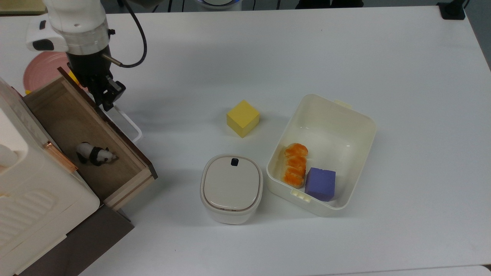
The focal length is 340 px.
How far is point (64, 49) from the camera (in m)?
0.566
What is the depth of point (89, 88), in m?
0.708
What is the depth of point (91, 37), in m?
0.558
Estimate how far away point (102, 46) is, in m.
0.587
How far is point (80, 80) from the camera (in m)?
0.704
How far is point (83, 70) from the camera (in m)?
0.615
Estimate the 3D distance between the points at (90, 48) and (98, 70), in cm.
5.8
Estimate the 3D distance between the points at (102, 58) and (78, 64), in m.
0.041
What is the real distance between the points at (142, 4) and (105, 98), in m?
0.226
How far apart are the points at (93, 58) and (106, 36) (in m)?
0.046
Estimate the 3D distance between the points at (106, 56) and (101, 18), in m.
0.080
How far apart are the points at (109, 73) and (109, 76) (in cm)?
0.9
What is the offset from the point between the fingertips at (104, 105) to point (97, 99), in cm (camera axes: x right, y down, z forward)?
-1.0, -1.1, -1.4
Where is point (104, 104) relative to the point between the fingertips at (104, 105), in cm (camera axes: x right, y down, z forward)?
1.1, 0.2, -2.6
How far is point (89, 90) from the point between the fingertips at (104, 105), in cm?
5.1
